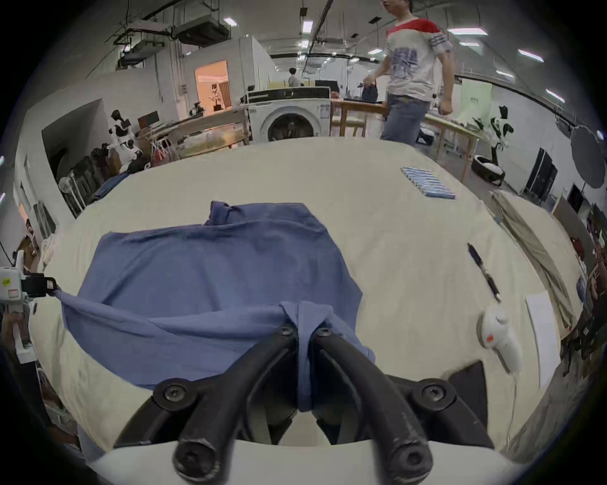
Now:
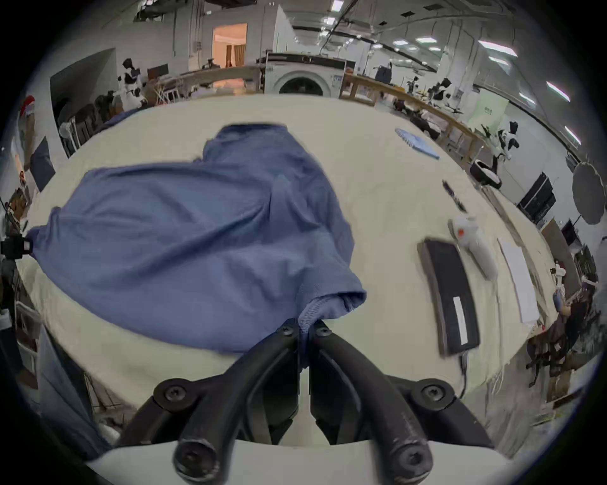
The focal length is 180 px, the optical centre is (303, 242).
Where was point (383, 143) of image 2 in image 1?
[395, 207]
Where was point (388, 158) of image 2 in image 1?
[405, 236]
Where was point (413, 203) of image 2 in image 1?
[439, 313]
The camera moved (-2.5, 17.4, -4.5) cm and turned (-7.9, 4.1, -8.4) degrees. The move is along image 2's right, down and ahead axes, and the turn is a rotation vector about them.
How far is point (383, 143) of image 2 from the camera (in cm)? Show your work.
In image 1: (395, 207)
Lens distortion: too large to triangulate
Estimated depth ≈ 42.6 cm
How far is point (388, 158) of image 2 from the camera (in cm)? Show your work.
In image 1: (405, 236)
Lens distortion: too large to triangulate
Estimated depth ≈ 37.0 cm
